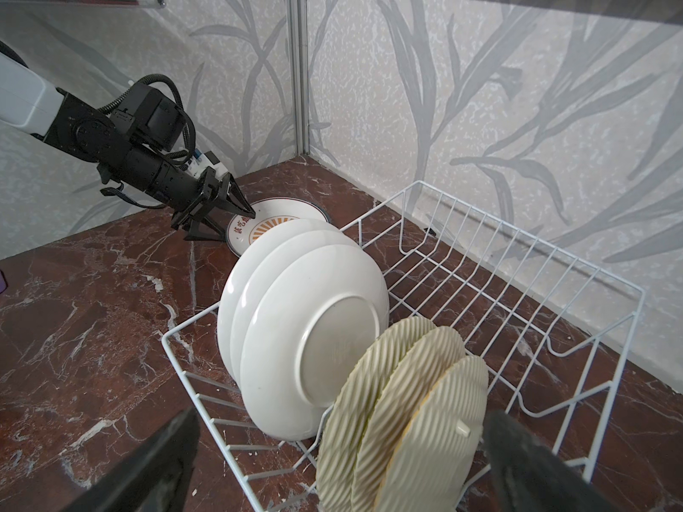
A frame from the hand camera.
How far should I advance the hand so its fingertips are level with the plain white ceramic dish at (320,317)?
Answer:
15.4 cm
How far laterally do the gripper fingers have to travel to be aligned with the plain white ceramic dish at (320,317)?
Answer:
1.9 cm left
